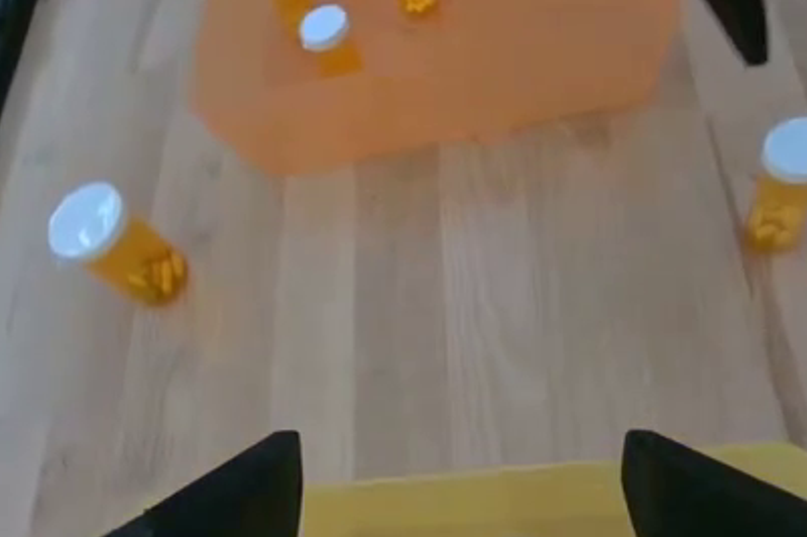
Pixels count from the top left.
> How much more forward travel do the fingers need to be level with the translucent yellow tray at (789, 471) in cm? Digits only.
7.9
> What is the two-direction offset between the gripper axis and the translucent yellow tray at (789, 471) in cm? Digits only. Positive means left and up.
(-10.8, -4.8)
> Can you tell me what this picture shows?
A wooden table seen from above holds orange pill bottles with white lids, an orange tray-like piece at the top and a yellow one at the bottom, with dark gripper fingers reaching in at the lower edge.
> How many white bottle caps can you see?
Three white caps
